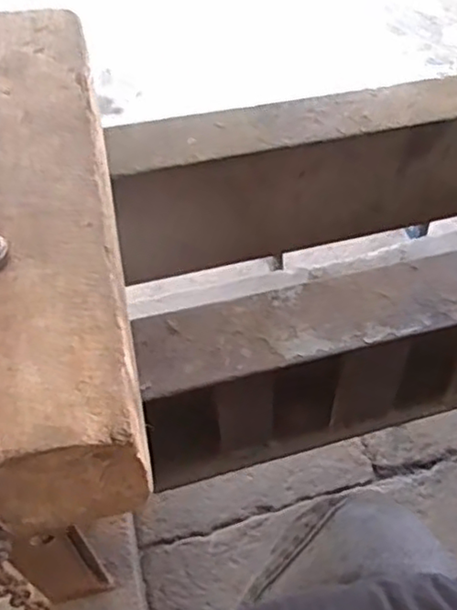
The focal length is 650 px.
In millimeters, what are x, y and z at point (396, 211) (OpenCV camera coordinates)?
(169, -94, 645)

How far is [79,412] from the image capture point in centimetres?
29.5

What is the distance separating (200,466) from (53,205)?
0.21m

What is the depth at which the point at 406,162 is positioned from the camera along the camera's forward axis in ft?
1.98

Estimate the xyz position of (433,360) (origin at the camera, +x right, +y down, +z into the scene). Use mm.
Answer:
(155, 42, 474)

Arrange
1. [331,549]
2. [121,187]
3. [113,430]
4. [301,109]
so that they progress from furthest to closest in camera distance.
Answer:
[301,109], [121,187], [331,549], [113,430]

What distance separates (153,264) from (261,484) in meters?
0.46

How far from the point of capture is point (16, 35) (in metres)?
0.51

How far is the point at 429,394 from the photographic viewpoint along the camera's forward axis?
504mm

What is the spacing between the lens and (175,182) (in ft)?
1.81

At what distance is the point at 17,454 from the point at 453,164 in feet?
1.63

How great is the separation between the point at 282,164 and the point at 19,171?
237 millimetres

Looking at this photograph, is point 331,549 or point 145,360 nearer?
point 331,549

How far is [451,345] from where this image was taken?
0.47 m

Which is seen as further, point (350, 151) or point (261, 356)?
point (350, 151)

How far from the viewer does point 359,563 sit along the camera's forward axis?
35.7cm

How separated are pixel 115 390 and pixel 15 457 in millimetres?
50

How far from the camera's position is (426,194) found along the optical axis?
638mm

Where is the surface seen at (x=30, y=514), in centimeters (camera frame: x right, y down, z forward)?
(-9.5, 10.1, 31.9)

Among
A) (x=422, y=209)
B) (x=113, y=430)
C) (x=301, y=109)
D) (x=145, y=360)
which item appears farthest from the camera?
(x=422, y=209)

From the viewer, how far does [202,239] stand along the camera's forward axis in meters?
0.61

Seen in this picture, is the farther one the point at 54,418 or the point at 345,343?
the point at 345,343

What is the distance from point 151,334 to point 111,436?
0.14m
